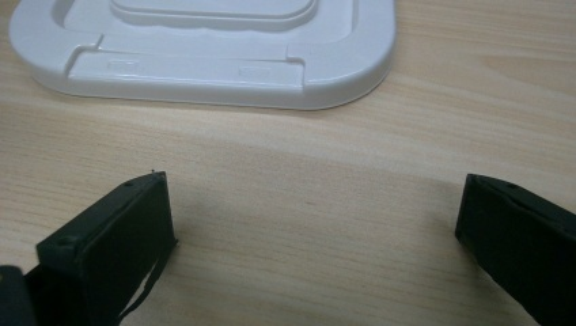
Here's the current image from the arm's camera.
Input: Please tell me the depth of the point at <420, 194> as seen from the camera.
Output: 0.104 m.
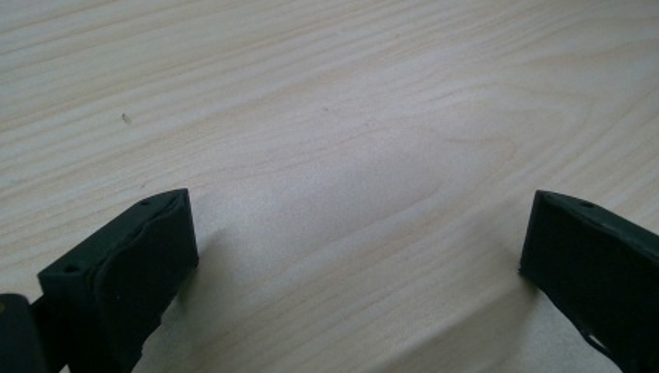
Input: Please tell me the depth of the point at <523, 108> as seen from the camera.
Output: 0.120 m.
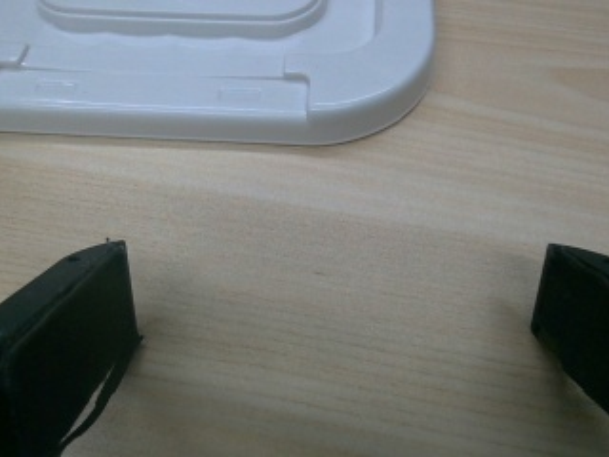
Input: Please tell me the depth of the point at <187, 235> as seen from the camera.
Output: 0.108 m.
